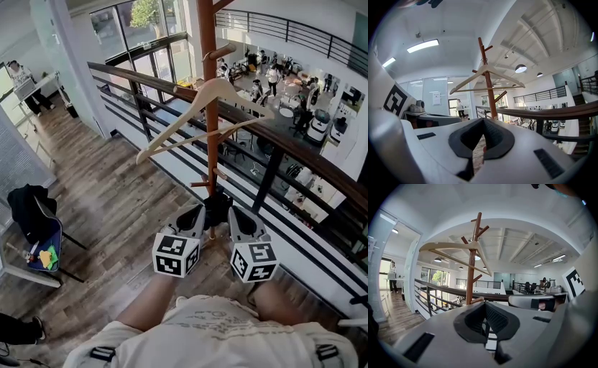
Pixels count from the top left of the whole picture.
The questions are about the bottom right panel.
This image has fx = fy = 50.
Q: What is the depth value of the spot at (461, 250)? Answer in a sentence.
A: Judging by eye, the spot at (461, 250) is 4.41 m from the camera.
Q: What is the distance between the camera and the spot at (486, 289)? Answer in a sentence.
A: Judging by eye, the spot at (486, 289) is 6.20 m from the camera.
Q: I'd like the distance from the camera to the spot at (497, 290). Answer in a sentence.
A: The estimated depth of the spot at (497, 290) from the camera is 5.97 m.
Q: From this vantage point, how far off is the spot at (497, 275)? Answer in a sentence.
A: Seen from the camera, the spot at (497, 275) lies at a depth of 6.36 m.
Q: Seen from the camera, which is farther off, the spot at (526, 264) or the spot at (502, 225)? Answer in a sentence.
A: Of the spot at (526, 264) and the spot at (502, 225), the more distant from the viewpoint is the spot at (526, 264).
